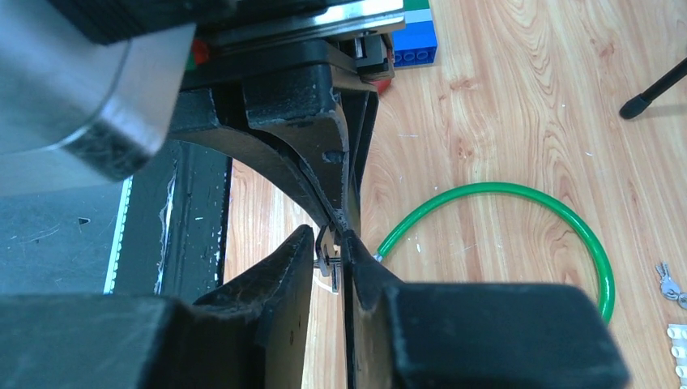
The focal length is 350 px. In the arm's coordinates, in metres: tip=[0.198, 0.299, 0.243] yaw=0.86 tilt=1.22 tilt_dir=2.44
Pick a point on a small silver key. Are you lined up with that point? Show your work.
Small silver key: at (666, 283)
Going straight down, the gripper lands at: (329, 242)
Gap right in the image ~ 0.312 m
Gap up in the image ~ -0.005 m
Image right, in the arm's axes = (cos(yaw), sin(yaw)) = (cos(0.86), sin(0.86)) = (0.652, 0.758)
Image up, in the arm's axes = (-sin(yaw), cos(yaw)) = (-0.758, 0.652)
Move = gap right * image right + gap up * image up = 0.312 * (0.652, 0.758) + (-0.005) * (-0.758, 0.652) = (0.207, 0.233) m
Target = tip + move = (0.198, 0.299) + (0.207, 0.233) = (0.405, 0.532) m
Distance to move = sqrt(0.207**2 + 0.233**2) = 0.312 m
Lined up (within 0.02 m)? 0.312 >= 0.02, so no
